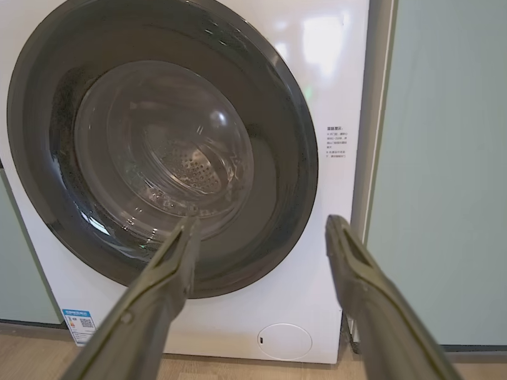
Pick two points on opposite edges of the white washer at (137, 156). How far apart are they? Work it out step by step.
Real size ~ 60.6 cm
Opposite edges: (0, 156), (355, 156)
Apparent size = 355 - 0 = 355 px
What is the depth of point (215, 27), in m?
0.40
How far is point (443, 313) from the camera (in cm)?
60.0
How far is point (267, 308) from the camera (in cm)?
60.5
